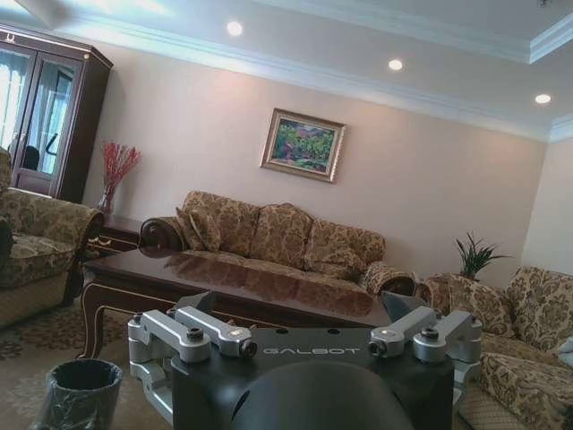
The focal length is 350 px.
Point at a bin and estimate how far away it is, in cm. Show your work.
Position in the image: (79, 394)
Edges: (47, 390), (115, 406)
Apparent span = √((115 - 47)² + (406 - 390)²) = 70 px
True span ≈ 22.0 cm
Distance from the camera = focal length · true span / apparent span = 350 · 22.0 / 70 = 110.0 cm
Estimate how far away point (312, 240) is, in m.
3.441
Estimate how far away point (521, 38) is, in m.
2.675
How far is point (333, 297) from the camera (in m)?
2.086
